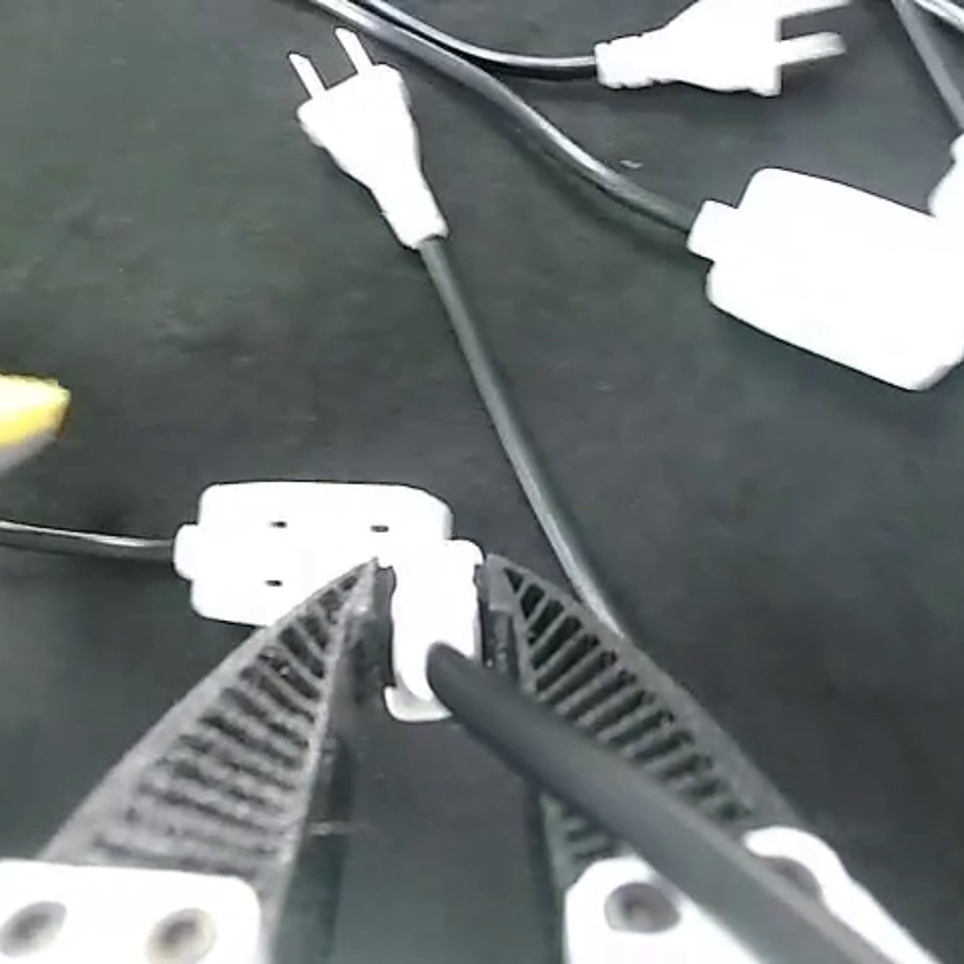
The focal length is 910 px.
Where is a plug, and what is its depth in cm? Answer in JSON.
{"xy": [719, 45], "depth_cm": 20.7}
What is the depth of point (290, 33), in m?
0.24
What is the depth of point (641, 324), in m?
0.21
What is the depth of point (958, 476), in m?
0.20
